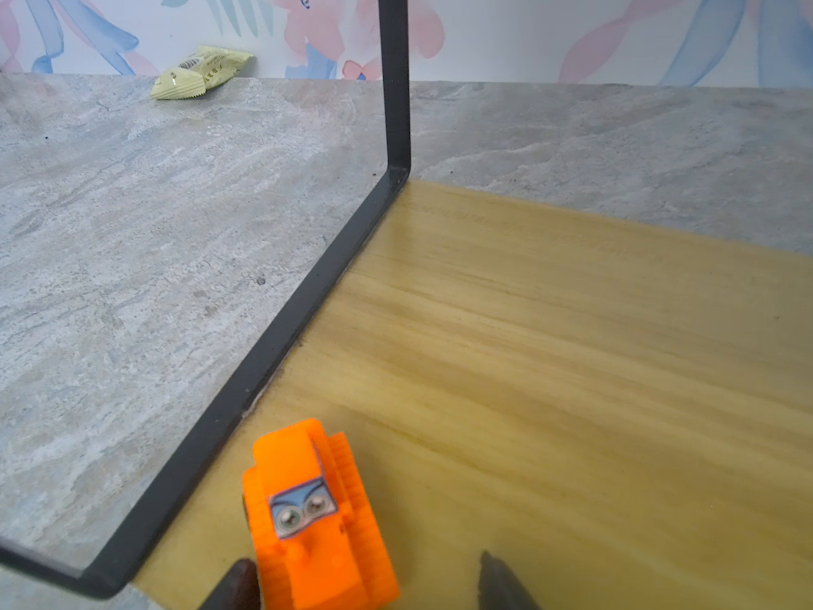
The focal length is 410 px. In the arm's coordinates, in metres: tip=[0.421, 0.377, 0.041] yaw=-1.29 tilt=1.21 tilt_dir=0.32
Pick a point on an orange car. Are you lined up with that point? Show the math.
Orange car: pixel (314, 532)
Where the gripper would land, going straight down: (363, 581)
Offset right in the picture ≈ -0.009 m
Offset up in the picture ≈ 0.007 m
Picture right, in the arm's axes = (cos(yaw), sin(yaw)) = (cos(-1.29), sin(-1.29)) = (0.277, -0.961)
Picture up, in the arm's axes = (-sin(yaw), cos(yaw)) = (0.961, 0.277)
Move = offset right × picture right + offset up × picture up = -0.009 × (0.277, -0.961) + 0.007 × (0.961, 0.277) = (0.004, 0.011) m
New position = tip + move = (0.421, 0.377) + (0.004, 0.011) = (0.425, 0.388) m
Distance to move = √(0.004² + 0.011²) = 0.012 m
Lined up (within 0.02 m)? 0.012 < 0.02, so yes
